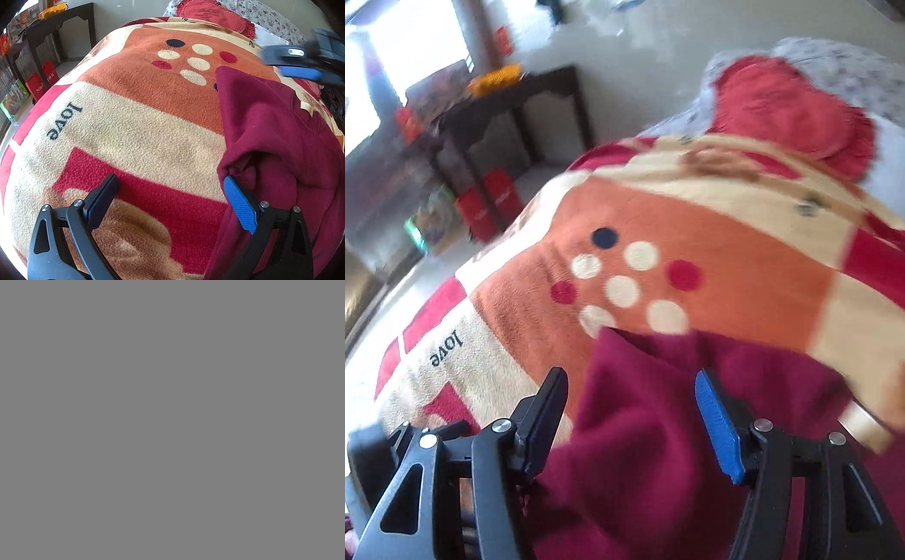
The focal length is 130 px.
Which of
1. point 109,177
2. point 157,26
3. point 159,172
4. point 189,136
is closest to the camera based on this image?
point 109,177

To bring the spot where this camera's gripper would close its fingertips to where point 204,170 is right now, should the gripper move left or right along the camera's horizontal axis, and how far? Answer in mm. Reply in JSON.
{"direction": "right", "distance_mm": 34}

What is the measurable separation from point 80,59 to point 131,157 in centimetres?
201.9

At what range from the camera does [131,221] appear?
0.09 meters

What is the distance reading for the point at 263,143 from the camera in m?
0.09

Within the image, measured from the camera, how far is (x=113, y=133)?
5.06 inches

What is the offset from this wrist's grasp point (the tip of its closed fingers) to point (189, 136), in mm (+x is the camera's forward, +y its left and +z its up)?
(13, -21, 40)

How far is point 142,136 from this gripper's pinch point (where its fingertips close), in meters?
0.05

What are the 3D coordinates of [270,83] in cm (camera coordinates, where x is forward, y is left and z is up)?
(17.0, -17.7, 10.1)

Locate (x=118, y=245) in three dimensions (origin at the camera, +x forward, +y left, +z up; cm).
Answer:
(8.2, 4.5, -9.1)

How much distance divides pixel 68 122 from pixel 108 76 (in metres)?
0.08

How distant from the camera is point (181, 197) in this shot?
0.11 m

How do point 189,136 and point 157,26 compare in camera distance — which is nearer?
point 189,136

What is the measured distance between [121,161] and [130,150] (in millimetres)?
14

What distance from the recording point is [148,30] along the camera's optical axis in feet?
0.76

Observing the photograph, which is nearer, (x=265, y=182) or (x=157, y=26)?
(x=265, y=182)

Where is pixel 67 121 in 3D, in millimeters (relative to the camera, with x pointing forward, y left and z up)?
(119, 120, 23)

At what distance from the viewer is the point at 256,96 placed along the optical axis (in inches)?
5.35

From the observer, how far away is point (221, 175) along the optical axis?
0.374 feet

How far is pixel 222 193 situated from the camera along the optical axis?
0.12 m

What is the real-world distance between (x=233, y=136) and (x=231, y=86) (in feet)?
0.20

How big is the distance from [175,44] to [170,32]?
0.203ft

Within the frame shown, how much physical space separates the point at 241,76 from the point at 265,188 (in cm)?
13.2

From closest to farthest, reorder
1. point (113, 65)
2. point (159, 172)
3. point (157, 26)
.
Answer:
point (159, 172), point (113, 65), point (157, 26)

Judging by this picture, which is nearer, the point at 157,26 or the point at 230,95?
the point at 230,95

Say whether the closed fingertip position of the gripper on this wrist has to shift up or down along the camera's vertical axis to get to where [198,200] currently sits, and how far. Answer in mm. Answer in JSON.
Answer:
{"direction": "down", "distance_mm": 21}

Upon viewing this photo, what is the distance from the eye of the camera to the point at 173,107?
0.510ft
